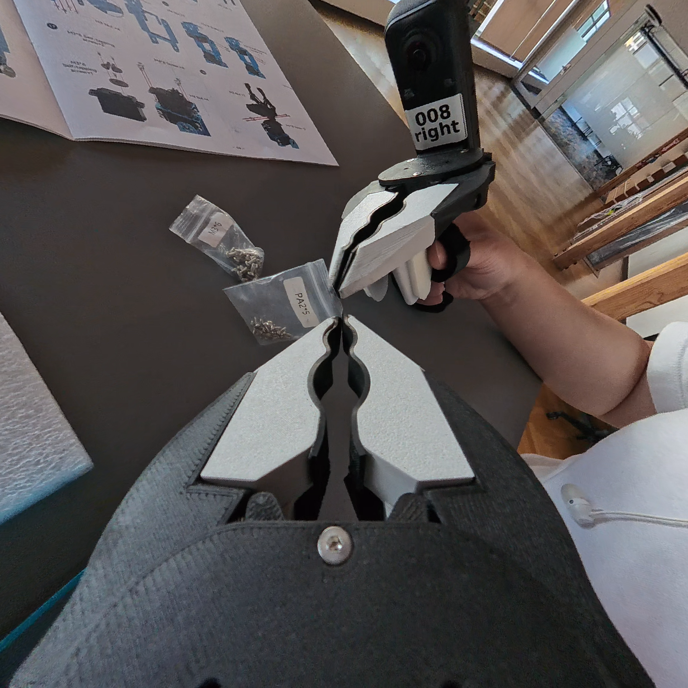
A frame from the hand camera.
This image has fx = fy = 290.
Which sits closer to the camera, the surface at (x=62, y=523) or the surface at (x=362, y=436), in this frame? Answer: surface at (x=362, y=436)
How far does the surface at (x=24, y=232) lie from the point of view of this shot? I need it in cm. Digits only. Answer: 13.9
how far away is the surface at (x=627, y=286) from the camera in this shot
I need it in cm. Digits only. Answer: 176.7
Which one's nearer, the surface at (x=555, y=653) or the surface at (x=242, y=48)? Answer: surface at (x=555, y=653)
Please estimate how far the surface at (x=62, y=523) lies from the surface at (x=391, y=87). I need it in cm. Digits only. Answer: 461.5
Estimate the distance that separates the surface at (x=24, y=232) and the surface at (x=555, y=653). I need it in cm. Digits only. Answer: 22.9
depth from camera for the surface at (x=391, y=87)
I need it in cm. Digits only. Answer: 343.9
